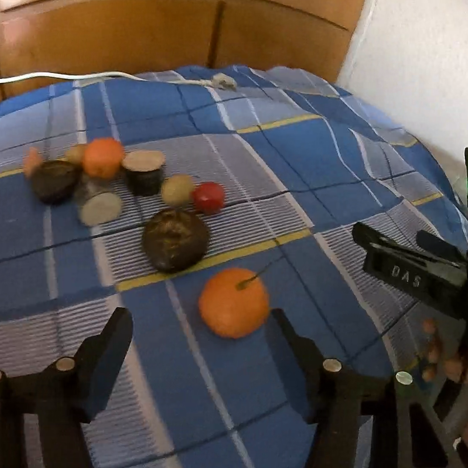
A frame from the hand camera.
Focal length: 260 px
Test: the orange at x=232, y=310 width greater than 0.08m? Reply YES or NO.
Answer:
NO
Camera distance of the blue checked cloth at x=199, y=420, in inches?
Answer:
5in
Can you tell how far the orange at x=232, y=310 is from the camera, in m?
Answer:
0.13m
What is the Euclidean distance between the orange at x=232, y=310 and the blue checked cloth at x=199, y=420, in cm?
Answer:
6cm
